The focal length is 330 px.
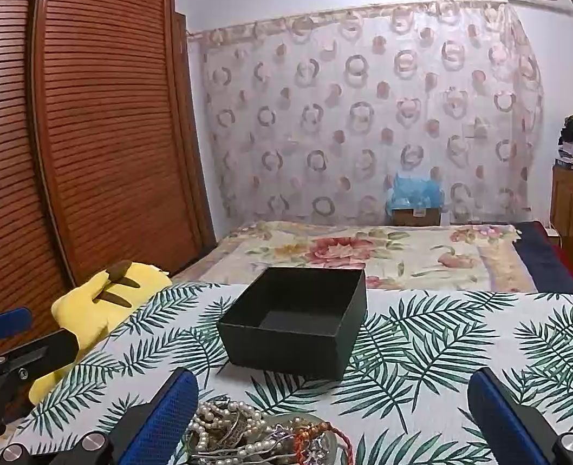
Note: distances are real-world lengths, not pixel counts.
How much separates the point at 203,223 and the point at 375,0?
69.75 inches

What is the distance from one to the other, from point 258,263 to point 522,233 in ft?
3.75

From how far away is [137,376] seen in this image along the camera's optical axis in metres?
0.35

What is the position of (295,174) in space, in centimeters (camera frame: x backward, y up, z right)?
(-230.0, 40.1, 5.6)

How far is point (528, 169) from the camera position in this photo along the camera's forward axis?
1.73 m

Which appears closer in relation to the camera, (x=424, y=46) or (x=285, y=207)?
(x=424, y=46)

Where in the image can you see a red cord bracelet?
(326,464)

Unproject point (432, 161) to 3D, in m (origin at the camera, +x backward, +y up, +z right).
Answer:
(-1.995, 0.484, 0.927)

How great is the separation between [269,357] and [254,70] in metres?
2.24

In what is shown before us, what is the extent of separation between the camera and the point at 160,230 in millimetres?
1301

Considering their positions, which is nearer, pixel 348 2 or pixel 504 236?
pixel 504 236

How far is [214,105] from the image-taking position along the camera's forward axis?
2312 millimetres

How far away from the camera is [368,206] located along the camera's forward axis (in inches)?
87.15

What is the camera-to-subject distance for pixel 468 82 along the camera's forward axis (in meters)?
1.74

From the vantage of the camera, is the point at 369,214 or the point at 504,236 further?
the point at 369,214

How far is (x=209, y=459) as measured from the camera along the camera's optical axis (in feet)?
0.69

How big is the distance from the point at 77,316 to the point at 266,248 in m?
0.90

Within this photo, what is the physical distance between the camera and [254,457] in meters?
0.20
